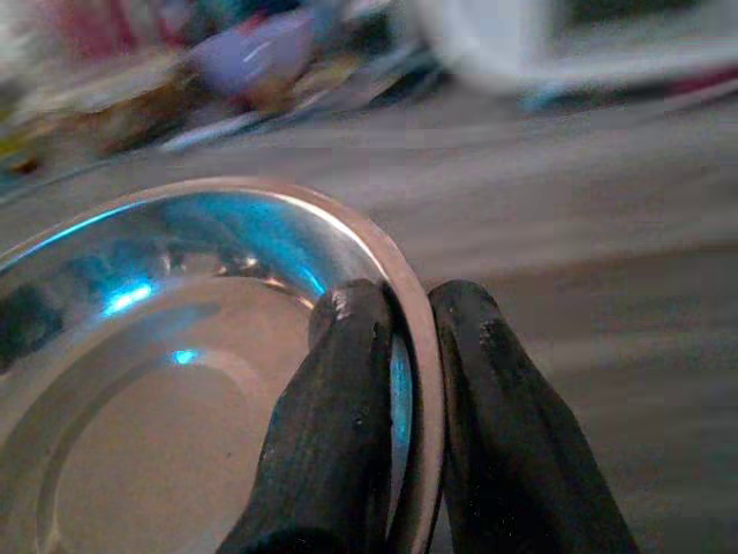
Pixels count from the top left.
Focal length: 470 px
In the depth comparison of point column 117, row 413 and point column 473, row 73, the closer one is point column 117, row 413.
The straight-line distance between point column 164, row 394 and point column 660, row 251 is 193 millimetres.
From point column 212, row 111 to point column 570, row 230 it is 379 millimetres.
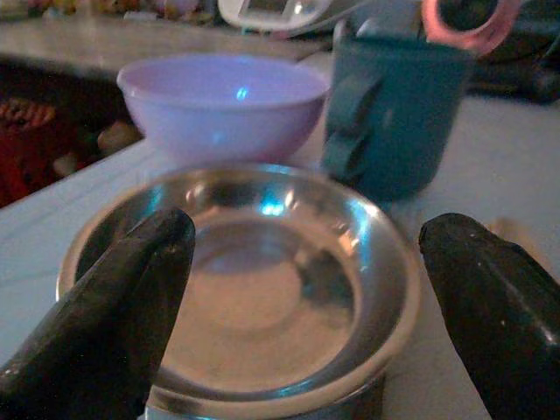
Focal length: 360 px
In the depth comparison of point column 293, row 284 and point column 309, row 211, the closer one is point column 293, row 284.
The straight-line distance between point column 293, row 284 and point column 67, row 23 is 848 millimetres.
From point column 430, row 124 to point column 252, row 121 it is 98 millimetres.
